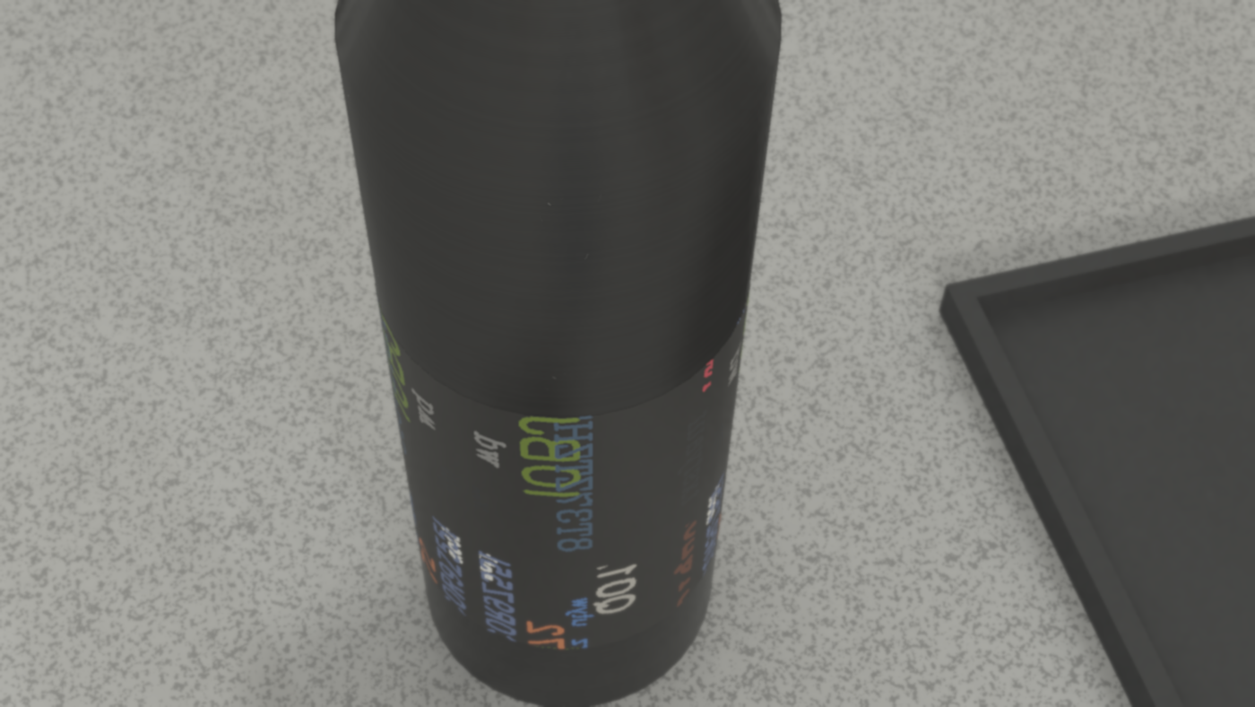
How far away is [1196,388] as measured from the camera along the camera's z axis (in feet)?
1.85

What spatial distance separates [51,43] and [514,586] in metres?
0.34

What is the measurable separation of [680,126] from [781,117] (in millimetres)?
333

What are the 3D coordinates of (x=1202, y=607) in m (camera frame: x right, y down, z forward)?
(0.176, 0.078, 0.516)

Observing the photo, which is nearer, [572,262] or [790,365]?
[572,262]

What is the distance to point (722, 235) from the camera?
343 mm

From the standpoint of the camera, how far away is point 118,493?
1.757 ft

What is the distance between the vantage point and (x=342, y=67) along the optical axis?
0.32 m

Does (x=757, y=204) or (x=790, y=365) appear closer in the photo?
(x=757, y=204)

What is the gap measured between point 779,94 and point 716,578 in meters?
0.21

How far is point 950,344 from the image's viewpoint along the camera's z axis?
0.58m

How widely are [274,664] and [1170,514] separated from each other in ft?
0.92

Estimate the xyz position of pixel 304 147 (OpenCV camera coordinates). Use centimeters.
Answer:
(-11.9, -7.6, 62.2)

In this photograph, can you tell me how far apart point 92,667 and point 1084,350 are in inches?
13.16

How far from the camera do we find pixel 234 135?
62.5 centimetres

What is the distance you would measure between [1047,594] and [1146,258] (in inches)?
5.16

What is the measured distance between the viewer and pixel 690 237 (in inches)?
13.15

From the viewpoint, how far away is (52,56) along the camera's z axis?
2.123 feet

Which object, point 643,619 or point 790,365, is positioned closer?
point 643,619

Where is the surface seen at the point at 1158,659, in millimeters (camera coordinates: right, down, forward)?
(155, 89, 493)

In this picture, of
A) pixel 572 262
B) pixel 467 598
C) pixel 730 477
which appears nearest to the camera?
pixel 572 262

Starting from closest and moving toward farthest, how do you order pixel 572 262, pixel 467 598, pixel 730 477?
1. pixel 572 262
2. pixel 467 598
3. pixel 730 477

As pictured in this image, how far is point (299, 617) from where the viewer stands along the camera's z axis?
512mm
